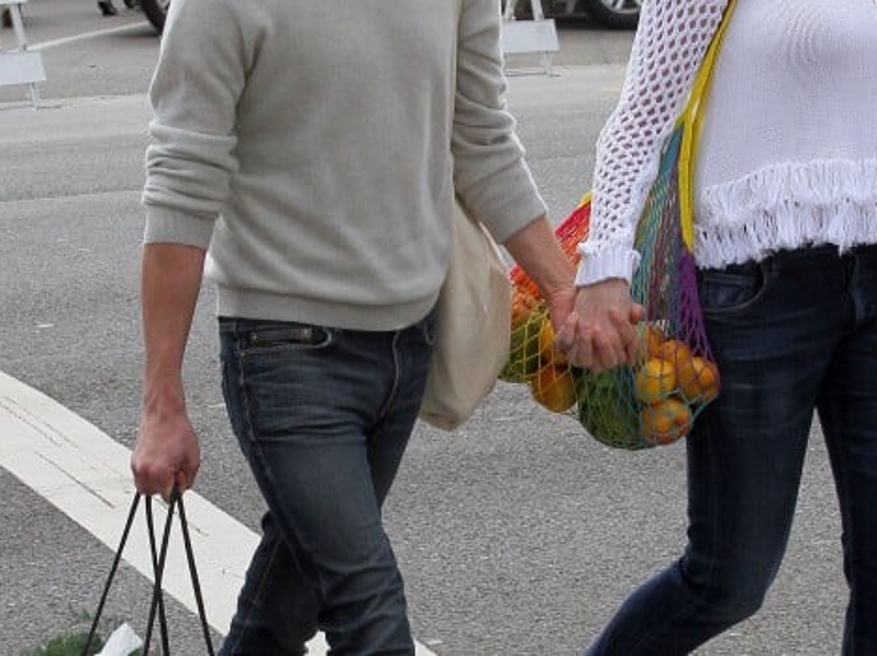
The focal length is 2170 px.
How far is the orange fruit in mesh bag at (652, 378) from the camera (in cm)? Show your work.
Opposite edges: (654, 357), (654, 403)
Actual size ≈ 7.1 cm
Size in the image = 403 − 357 = 46 px
Depth = focal length × actual size / size in the image = 2170 × 7.1 / 46 = 334.9 cm
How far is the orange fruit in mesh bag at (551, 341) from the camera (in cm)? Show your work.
Opposite edges: (541, 314), (561, 367)
Actual size ≈ 9.0 cm
Size in the image = √((561 − 541)² + (367 − 314)²) = 57 px
Depth = focal length × actual size / size in the image = 2170 × 9.0 / 57 = 342.6 cm
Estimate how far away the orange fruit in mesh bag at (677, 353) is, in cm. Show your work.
Opposite edges: (662, 343), (688, 362)
Actual size ≈ 4.9 cm
Size in the image = √((688 − 662)² + (362 − 343)²) = 32 px
Depth = focal length × actual size / size in the image = 2170 × 4.9 / 32 = 332.3 cm
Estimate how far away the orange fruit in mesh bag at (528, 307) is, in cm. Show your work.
Opposite edges: (514, 288), (514, 327)
Actual size ≈ 6.4 cm
Size in the image = 327 − 288 = 39 px
Depth = focal length × actual size / size in the image = 2170 × 6.4 / 39 = 356.1 cm
